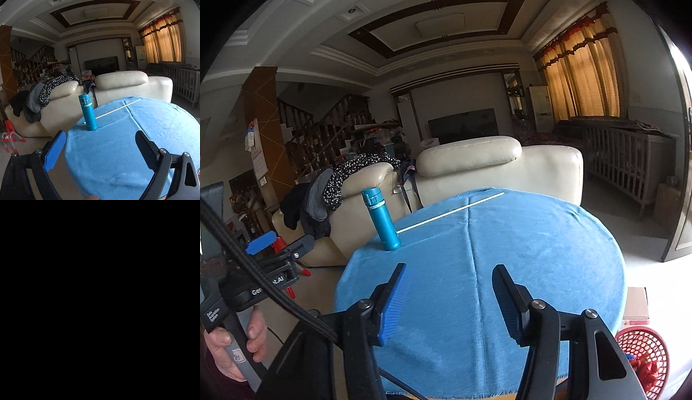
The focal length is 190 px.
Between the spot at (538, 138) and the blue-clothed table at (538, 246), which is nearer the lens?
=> The blue-clothed table at (538, 246).
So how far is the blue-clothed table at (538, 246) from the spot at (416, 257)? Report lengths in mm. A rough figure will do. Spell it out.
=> Three hundred sixty-three millimetres.
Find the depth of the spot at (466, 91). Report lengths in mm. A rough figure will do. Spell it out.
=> Three thousand nine hundred sixty-six millimetres.
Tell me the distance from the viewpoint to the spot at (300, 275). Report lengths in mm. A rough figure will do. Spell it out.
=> One thousand five hundred eighty-three millimetres.
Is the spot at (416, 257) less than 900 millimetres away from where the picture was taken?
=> Yes.
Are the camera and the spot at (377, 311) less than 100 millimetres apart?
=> Yes.
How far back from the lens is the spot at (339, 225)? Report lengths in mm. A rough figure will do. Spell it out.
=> One thousand one hundred twenty-eight millimetres.
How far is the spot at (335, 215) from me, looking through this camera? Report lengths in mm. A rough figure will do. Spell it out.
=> One thousand eighty-three millimetres.
